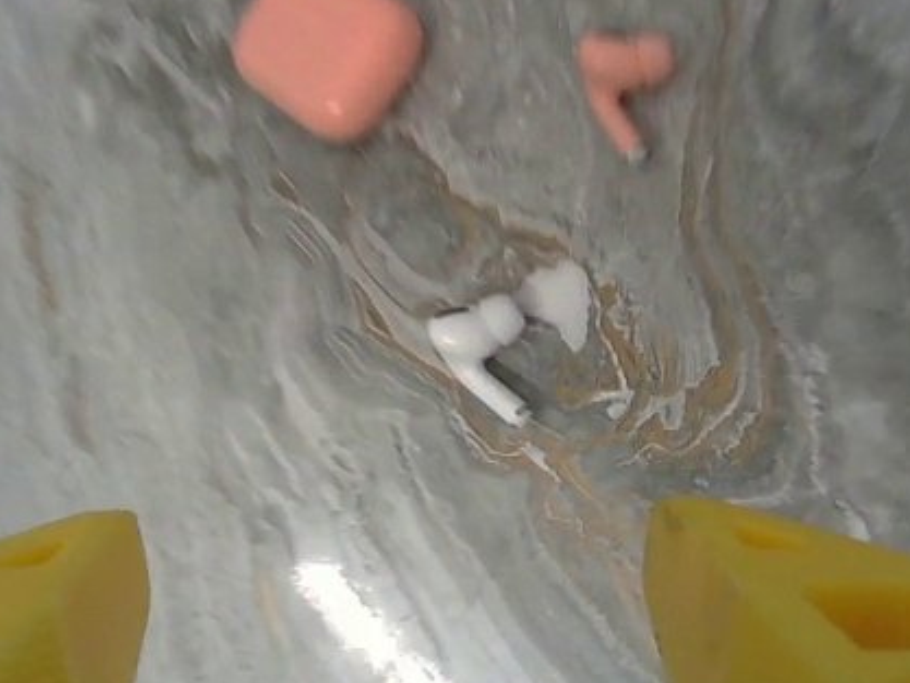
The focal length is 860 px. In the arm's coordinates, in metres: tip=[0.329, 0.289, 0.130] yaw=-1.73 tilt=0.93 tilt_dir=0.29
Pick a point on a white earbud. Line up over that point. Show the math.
White earbud: pixel (465, 334)
Where the gripper would land: (653, 540)
Error right in the picture ~ -0.035 m
Error up in the picture ~ 0.046 m
Picture right, in the arm's axes = (cos(yaw), sin(yaw)) = (cos(-1.73), sin(-1.73)) = (-0.159, -0.987)
Picture up, in the arm's axes = (-sin(yaw), cos(yaw)) = (0.987, -0.159)
Move = error right * picture right + error up * picture up = -0.035 * (-0.159, -0.987) + 0.046 * (0.987, -0.159) = (0.051, 0.027) m
Goal = tip + move = (0.329, 0.289) + (0.051, 0.027) = (0.380, 0.316) m
Distance to move = sqrt(0.051**2 + 0.027**2) = 0.058 m
Lined up before moving (within 0.02 m)? 0.058 >= 0.02, so no
